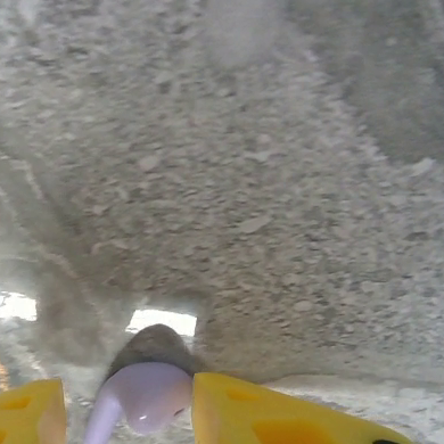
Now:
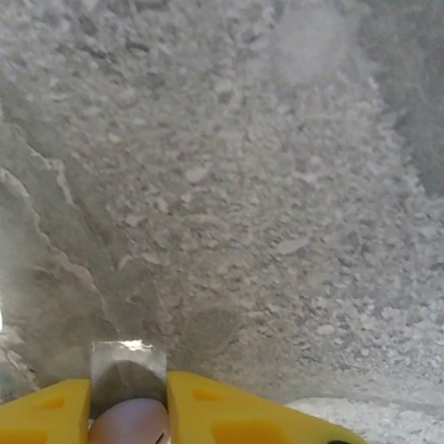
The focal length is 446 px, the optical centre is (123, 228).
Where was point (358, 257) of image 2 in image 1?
[325, 232]
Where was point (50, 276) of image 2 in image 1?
[33, 265]
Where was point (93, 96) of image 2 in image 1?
[46, 100]
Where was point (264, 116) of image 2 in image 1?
[206, 101]
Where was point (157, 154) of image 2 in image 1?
[110, 147]
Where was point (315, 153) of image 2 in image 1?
[263, 131]
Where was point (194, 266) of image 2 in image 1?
[161, 250]
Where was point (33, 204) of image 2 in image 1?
[9, 201]
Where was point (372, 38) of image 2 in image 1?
[303, 11]
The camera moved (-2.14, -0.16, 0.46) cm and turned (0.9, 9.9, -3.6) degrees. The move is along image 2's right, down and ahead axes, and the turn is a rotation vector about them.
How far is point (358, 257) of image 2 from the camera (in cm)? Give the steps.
In image 1: (325, 232)
Lens distortion: small
With the camera's turn undone = (325, 232) rotated by (-0.9, -9.9, 3.6) degrees = (237, 248)
Shift in x = 237 - 358 = -121 px
Pixels from centre = 237 - 123 = 114 px
Depth = (focal length · move right - pixels from centre · move ahead) / shift = (446 · (-2.14) - 114 · 0.46) / (-121) = (-954.44 - 52.44) / (-121) = -1006.88 / (-121) = 8.3 cm
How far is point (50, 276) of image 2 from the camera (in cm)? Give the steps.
In image 1: (33, 265)
Lens distortion: small
With the camera's turn undone = (33, 265) rotated by (-0.9, -9.9, 3.6) degrees = (-54, 266)
Shift in x = -54 - 50 = -104 px
Pixels from centre = -54 - 123 = -177 px
Depth = (focal length · move right - pixels from centre · move ahead) / shift = (446 · (-2.14) - (-177) · 0.46) / (-104) = (-954.44 - (-81.42)) / (-104) = -873.02 / (-104) = 8.4 cm
